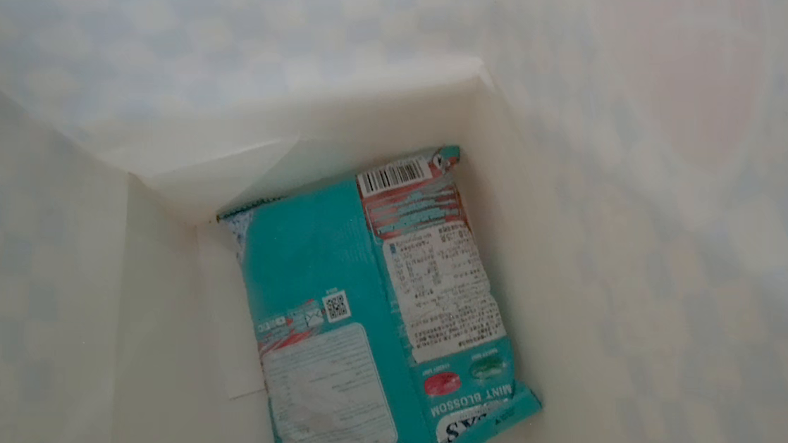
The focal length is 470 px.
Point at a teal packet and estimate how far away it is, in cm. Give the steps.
Position in the image: (392, 387)
Edge pixels: (263, 373), (495, 300)
Size in the image = √((495 − 263)² + (373 − 300)²) = 243 px
True size ≈ 11.0 cm
Depth = focal length × true size ÷ size in the image = 470 × 11.0 ÷ 243 = 21.3 cm
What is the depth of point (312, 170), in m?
0.22
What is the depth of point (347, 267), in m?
0.22
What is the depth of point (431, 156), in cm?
22.5
